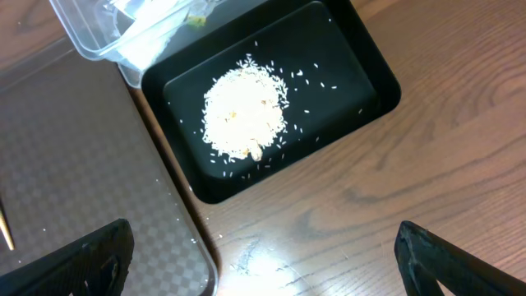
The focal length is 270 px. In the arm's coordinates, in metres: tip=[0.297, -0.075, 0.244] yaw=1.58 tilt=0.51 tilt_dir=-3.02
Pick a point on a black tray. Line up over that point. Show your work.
Black tray: pixel (307, 32)
Going straight down, the gripper lands at: (274, 188)
Gap right in the picture ≈ 0.044 m
Gap up in the picture ≈ 0.206 m
Picture right, in the arm's axes = (cos(yaw), sin(yaw)) = (cos(1.58), sin(1.58)) = (-0.009, 1.000)
Picture up, in the arm's axes = (-sin(yaw), cos(yaw)) = (-1.000, -0.009)
Move = gap right * picture right + gap up * picture up = 0.044 * (-0.009, 1.000) + 0.206 * (-1.000, -0.009) = (-0.206, 0.042) m
New position = tip + move = (0.297, -0.075) + (-0.206, 0.042) = (0.091, -0.033) m
Length of the move = sqrt((-0.206)^2 + 0.042^2) = 0.210 m
Already lined up (within 0.02 m)? 0.210 >= 0.02, so no
